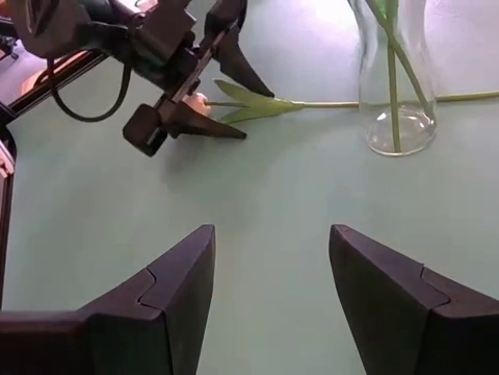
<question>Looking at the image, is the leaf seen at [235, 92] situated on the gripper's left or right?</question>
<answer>left</answer>
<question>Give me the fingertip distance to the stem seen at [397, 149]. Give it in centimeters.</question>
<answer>approx. 19.9cm</answer>
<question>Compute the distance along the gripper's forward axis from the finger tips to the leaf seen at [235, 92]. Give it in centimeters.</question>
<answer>approx. 27.3cm</answer>
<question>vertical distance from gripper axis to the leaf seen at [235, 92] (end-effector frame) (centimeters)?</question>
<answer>2.2cm up</answer>
